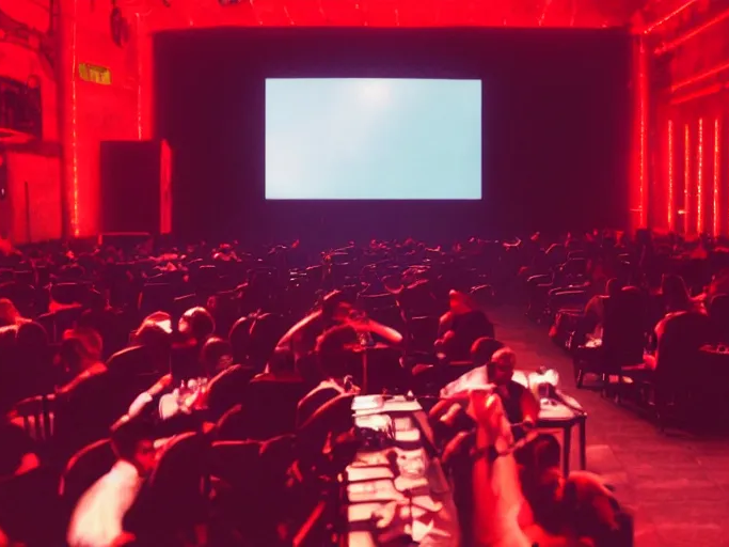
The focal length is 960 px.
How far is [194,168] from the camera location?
20.7 meters

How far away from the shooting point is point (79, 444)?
454 cm

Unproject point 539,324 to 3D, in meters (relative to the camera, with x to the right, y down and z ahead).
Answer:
(2.34, 0.68, 12.82)

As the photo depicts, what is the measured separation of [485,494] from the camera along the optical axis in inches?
151

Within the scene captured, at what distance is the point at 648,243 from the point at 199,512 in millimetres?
13220

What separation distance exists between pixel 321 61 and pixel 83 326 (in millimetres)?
15565

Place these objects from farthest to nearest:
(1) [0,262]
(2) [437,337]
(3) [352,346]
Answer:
(1) [0,262] → (2) [437,337] → (3) [352,346]

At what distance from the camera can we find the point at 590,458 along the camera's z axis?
6.18 m

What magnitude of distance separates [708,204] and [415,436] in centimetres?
1369

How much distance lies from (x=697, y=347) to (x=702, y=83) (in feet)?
36.8

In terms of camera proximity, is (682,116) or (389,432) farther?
(682,116)

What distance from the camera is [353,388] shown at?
5458mm

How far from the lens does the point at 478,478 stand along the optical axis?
3.92 metres

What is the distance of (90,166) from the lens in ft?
55.9

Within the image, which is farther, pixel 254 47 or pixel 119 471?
pixel 254 47

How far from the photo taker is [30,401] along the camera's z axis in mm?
5539

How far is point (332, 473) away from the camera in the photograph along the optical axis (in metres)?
3.89

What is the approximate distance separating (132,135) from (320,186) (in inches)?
157

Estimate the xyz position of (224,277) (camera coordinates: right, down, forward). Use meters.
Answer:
(-1.57, 0.04, 10.82)

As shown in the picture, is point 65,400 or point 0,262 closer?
point 65,400

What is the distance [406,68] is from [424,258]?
7863 millimetres

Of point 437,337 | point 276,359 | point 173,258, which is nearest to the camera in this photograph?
point 276,359

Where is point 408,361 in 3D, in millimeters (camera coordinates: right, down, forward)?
(390, 784, 8566)
